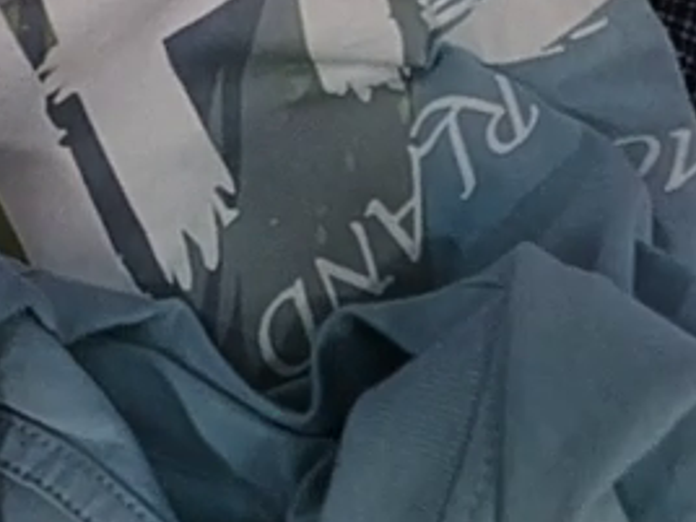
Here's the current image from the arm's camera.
**Question:** Who's closer to the camera, the point at (510, 518) or the point at (507, 198)? Answer in a sentence.
**Answer:** The closer one is the point at (510, 518).

**Question:** Judge whether the point at (79, 273) lies more than 10 cm away from the camera. Write 1 for yes and 0 for no.
**Answer:** 1

**Question:** I need the actual distance from the point at (510, 518) to the point at (577, 320), not the on-screen one. Tell me briefly.
**Answer:** approx 3.0 cm

**Question:** So how far is the point at (79, 273) from the point at (55, 299)? Tell me briefly.
**Answer:** About 1.2 cm.

**Question:** Estimate the camera's range to the point at (523, 180). Tell me briefly.
**Answer:** Around 16.9 cm.

**Question:** How long would a straight line from the point at (507, 198) to the point at (523, 180) be? Answer in a sentence.
**Answer:** That's roughly 0.5 cm.

**Question:** Camera-to-point at (577, 320) range? Tell me briefly.
**Answer:** Depth: 12.5 cm.

**Question:** Need depth of the point at (97, 250) from the camera. Tell me briefly.
**Answer:** About 17.4 cm.

